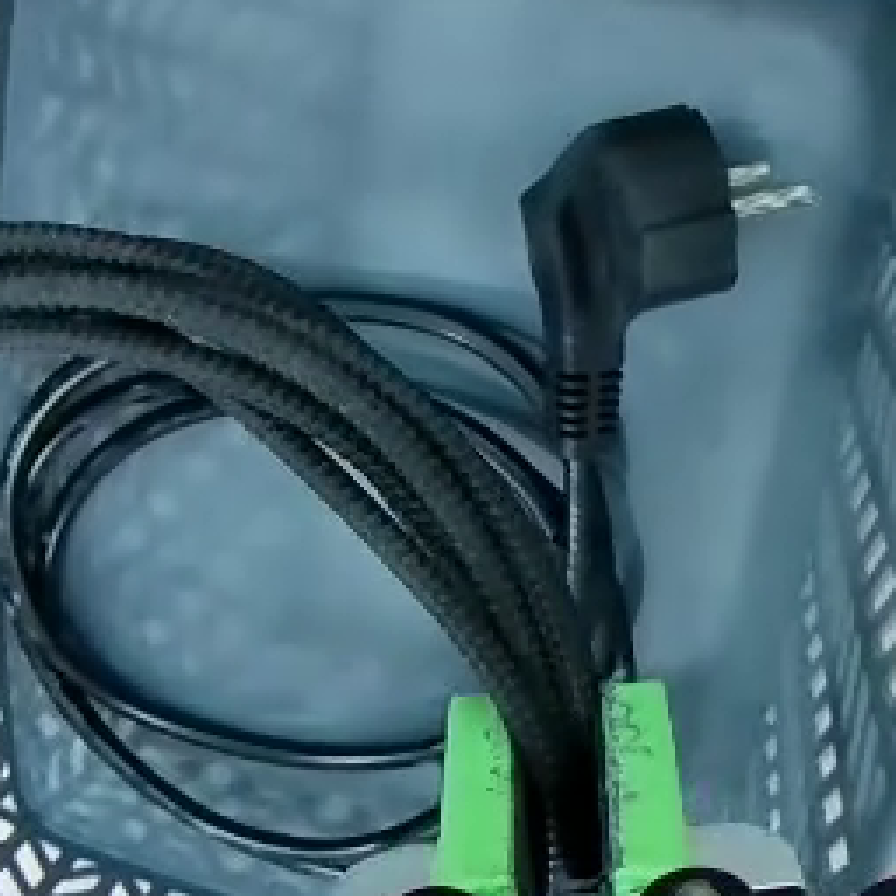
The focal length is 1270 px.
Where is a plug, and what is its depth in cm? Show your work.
Pixel: (635, 218)
Edge pixels: (533, 182), (674, 303)
Size in pixels = sqrt((674 - 533)**2 + (303 - 182)**2) = 186 px
True size ~ 3.4 cm
Distance from the camera = focal length * true size / size in pixels = 1270 * 3.4 / 186 = 23.2 cm
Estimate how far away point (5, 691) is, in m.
0.326
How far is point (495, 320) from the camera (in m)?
0.275
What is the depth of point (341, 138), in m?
0.266
